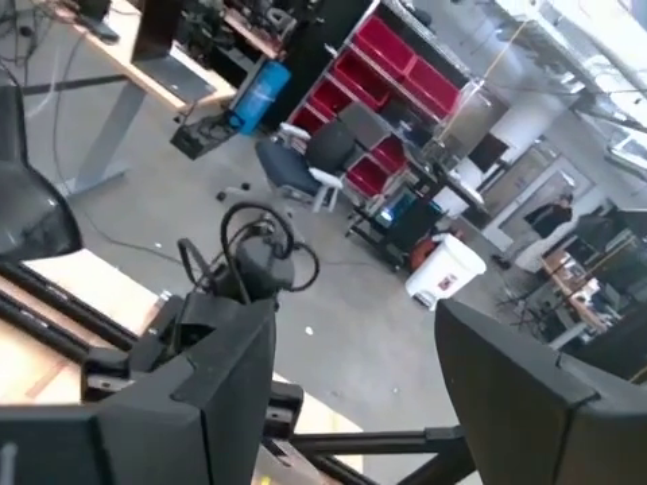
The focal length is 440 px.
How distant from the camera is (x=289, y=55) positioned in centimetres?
374.3

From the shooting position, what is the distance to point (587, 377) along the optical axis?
6.6cm

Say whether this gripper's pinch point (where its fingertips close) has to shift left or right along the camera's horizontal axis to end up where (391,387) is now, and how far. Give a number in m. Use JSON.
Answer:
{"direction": "right", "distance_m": 0.402}

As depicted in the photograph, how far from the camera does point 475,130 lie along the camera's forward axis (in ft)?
13.785

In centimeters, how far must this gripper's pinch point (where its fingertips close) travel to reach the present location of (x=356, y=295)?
314.8

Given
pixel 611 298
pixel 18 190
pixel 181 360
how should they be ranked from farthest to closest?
pixel 611 298 → pixel 18 190 → pixel 181 360

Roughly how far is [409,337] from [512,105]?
277.6 centimetres

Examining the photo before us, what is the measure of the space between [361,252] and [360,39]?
1.855 metres

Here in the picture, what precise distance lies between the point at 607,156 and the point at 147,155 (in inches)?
176.59

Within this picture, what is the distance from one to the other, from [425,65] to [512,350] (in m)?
4.231

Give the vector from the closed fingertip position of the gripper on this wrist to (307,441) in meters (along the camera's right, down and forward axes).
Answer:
(-0.030, 0.239, 0.455)

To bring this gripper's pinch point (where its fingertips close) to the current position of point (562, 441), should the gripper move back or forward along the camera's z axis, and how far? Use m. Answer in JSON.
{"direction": "back", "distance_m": 0.049}

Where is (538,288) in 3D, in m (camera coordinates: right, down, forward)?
(2.478, 0.538, 5.037)

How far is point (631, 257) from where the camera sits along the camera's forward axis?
176.36 inches

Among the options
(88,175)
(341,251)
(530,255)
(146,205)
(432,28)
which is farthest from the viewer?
(530,255)

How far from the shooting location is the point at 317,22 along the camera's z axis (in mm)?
3646

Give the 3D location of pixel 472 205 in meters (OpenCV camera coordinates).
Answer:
(1.288, -0.320, 3.796)

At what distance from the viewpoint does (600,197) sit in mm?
4679

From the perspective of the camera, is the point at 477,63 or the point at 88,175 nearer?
the point at 88,175

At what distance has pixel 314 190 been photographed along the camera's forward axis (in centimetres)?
282.5

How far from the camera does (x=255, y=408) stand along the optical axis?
84 millimetres

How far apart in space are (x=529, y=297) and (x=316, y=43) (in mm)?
3639

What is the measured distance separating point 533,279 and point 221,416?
5.587 m

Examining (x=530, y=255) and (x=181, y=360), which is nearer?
(x=181, y=360)

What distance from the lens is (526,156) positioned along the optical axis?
184.36 inches

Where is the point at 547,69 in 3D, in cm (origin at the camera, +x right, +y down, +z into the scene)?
(223.2, -172.4, 435.2)

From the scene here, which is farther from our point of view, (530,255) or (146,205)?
(530,255)
